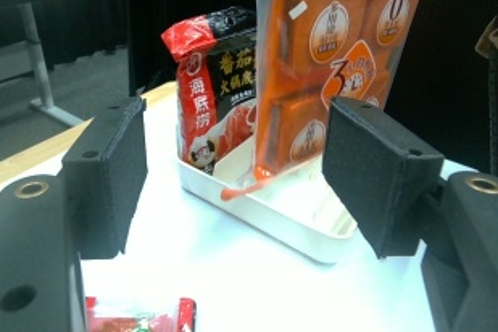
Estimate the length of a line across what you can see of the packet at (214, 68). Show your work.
Physical span ≈ 16.4 cm
Edges: (207, 15), (227, 153)
Span in pixels = √((227 - 207)² + (153 - 15)²) = 139 px
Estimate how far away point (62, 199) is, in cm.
6.9
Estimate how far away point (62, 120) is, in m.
1.818
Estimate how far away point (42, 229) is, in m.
0.061
